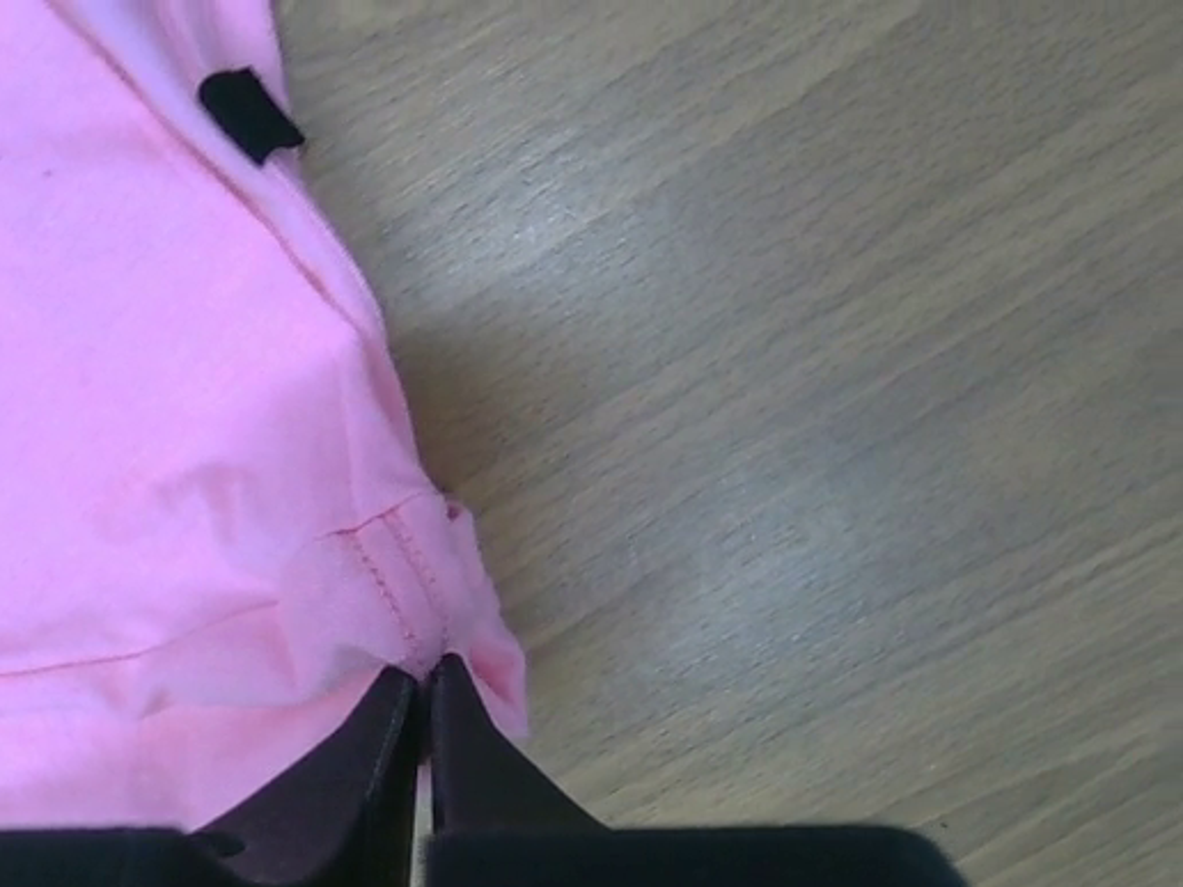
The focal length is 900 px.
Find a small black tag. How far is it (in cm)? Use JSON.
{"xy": [237, 101], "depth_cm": 16.4}
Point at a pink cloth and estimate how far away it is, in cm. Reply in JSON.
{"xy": [83, 521], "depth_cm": 18.3}
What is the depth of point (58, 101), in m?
0.166
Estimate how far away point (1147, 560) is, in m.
0.185
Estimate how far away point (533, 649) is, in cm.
19.2
